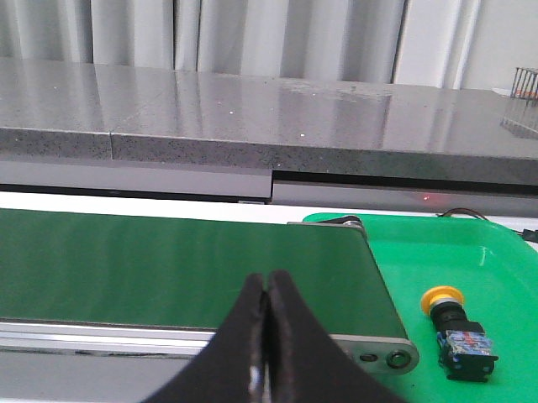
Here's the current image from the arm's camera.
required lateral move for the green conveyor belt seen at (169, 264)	left
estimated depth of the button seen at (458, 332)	340 millimetres
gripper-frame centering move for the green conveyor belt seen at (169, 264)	82 millimetres left, 101 millimetres down
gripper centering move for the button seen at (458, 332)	152 millimetres right, 156 millimetres down
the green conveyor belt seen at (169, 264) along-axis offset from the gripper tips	192 millimetres
